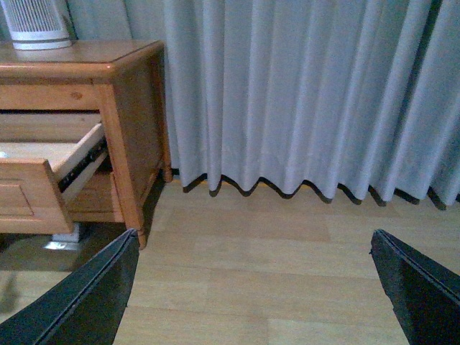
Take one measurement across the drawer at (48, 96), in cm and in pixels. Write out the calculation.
Actual size: about 4.6 cm
Endpoints: (48, 85), (48, 109)
Apparent size = 109 - 85 = 24 px
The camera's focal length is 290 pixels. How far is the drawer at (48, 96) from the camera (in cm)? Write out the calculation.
Distance from the camera = focal length * actual size / apparent size = 290 * 4.6 / 24 = 55.6 cm
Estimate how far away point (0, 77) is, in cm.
53.3
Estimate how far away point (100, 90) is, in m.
0.528
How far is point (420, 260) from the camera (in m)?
0.080
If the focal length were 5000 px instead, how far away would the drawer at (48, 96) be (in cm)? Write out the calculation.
Distance from the camera = focal length * actual size / apparent size = 5000 * 4.6 / 24 = 958.3 cm
